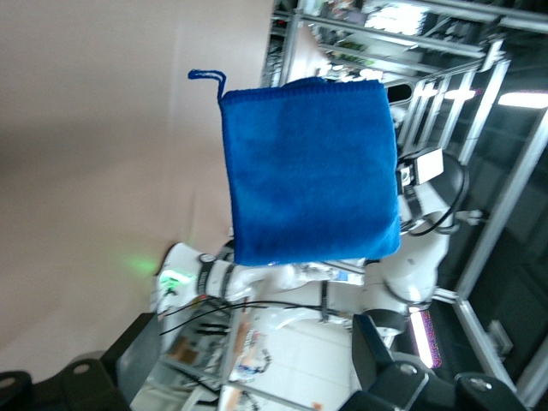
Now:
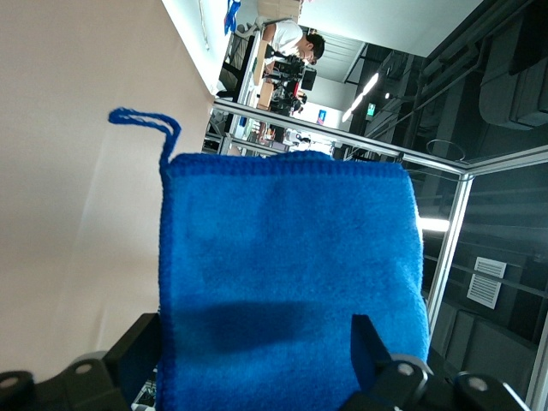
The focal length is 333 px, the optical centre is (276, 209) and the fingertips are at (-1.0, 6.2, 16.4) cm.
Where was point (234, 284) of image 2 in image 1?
[267, 164]
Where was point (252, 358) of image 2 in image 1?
[281, 207]
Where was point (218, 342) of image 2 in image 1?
[261, 198]
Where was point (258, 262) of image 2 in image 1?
[279, 151]
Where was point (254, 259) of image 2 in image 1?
[276, 149]
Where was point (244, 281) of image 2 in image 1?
[272, 162]
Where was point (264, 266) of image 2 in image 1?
[282, 153]
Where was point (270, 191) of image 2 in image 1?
[281, 108]
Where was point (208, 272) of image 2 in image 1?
[252, 158]
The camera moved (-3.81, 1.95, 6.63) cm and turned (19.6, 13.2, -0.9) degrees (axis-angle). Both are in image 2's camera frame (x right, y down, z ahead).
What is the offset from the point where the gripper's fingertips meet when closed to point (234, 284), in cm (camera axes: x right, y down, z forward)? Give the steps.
In image 1: (267, 164)
Lens distortion: small
Without the rotation = (267, 164) rotated by (-19.6, -13.2, 0.9) degrees = (187, 279)
Disparity in x = 187 - 234 = -47 px
Pixels from centre = 187 - 276 = -89 px
Depth = (focal length * move right - pixels from centre * move ahead) / disparity = (333 * (-3.81) - (-89) * 6.63) / (-47) = (-1268.73 - (-590.07)) / (-47) = -678.66 / (-47) = 14.4 cm
Right of the camera = (x - centre x) * depth / focal length = (234 - 276) * 14.4 / 333 = -1.8 cm
Down from the camera = (y - centre y) * depth / focal length = (284 - 209) * 14.4 / 333 = 3.2 cm
Offset = (right, down, depth) - fingertips = (-1.8, 3.2, 14.4) - (-1.0, 6.2, 16.4) = (-0.8, -3.0, -2.0) cm
If I closed now, would that point be between the fingertips? no
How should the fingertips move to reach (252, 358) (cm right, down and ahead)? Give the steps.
In image 1: (281, 207)
Lens distortion: small
Without the rotation = (281, 207) rotated by (-19.6, -13.2, 0.9) degrees = (199, 327)
Disparity in x = 199 - 252 = -53 px
Pixels from centre = 199 - 276 = -77 px
Depth = (focal length * move right - pixels from centre * move ahead) / disparity = (333 * (-3.81) - (-77) * 6.63) / (-53) = (-1268.73 - (-510.51)) / (-53) = -758.22 / (-53) = 14.3 cm
Right of the camera = (x - centre x) * depth / focal length = (252 - 276) * 14.3 / 333 = -1.0 cm
Down from the camera = (y - centre y) * depth / focal length = (358 - 209) * 14.3 / 333 = 6.4 cm
Offset = (right, down, depth) - fingertips = (-1.0, 6.4, 14.3) - (-1.0, 6.2, 16.4) = (0.0, 0.2, -2.1) cm
If I closed now, would that point be between the fingertips? yes
